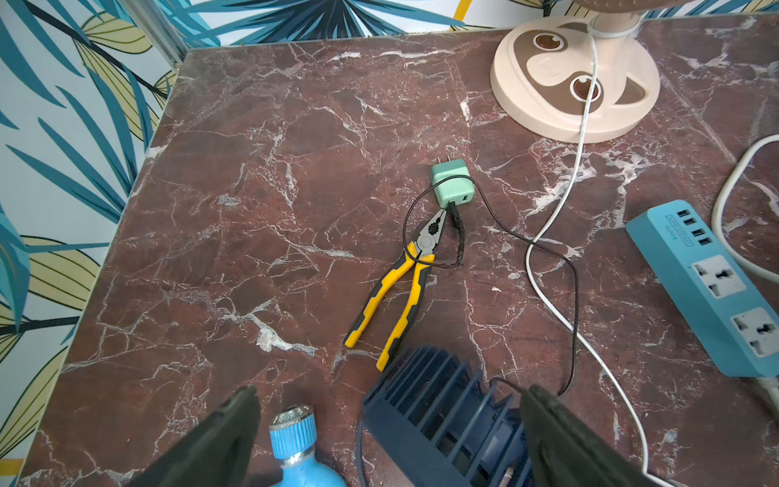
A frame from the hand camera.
Which of the two, the power strip or the yellow-handled pliers, is closer to the fingers of the gripper?
yellow-handled pliers
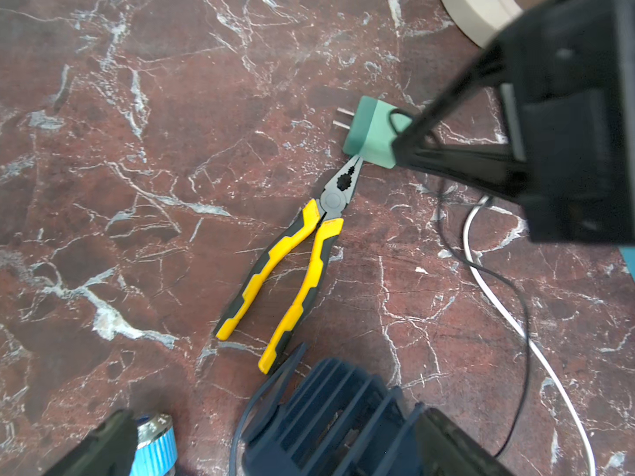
Which of the two, the yellow-handled pliers or the green two-pronged plug adapter, is closer to the fingers of the gripper?
yellow-handled pliers
